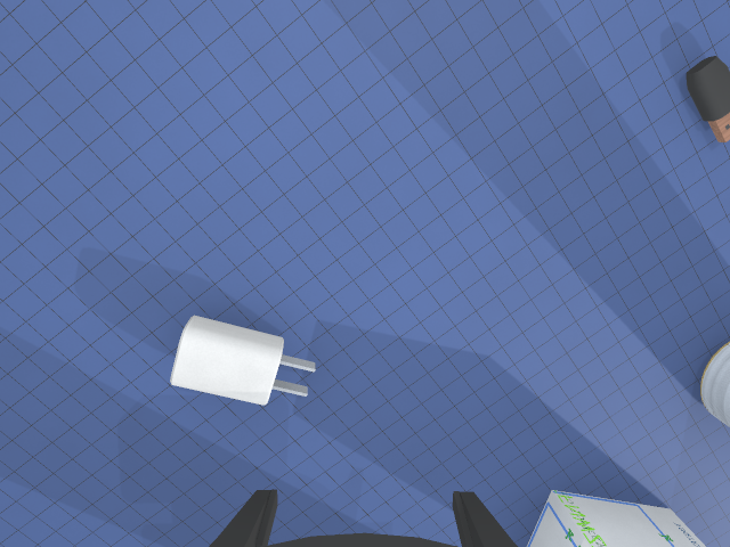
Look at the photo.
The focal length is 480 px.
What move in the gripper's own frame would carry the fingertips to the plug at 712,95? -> 14.4 centimeters to the right, then 11.1 centimeters up, then 10.5 centimeters forward.
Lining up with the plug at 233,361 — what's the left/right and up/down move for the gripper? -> 5.5 centimeters to the left, then 0.4 centimeters up.
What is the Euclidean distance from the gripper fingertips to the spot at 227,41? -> 16.7 centimeters.
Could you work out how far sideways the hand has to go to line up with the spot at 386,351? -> 0.9 centimeters to the right.
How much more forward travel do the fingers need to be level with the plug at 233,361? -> 7.4 centimeters.
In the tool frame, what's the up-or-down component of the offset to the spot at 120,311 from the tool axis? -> 2.0 centimeters up.
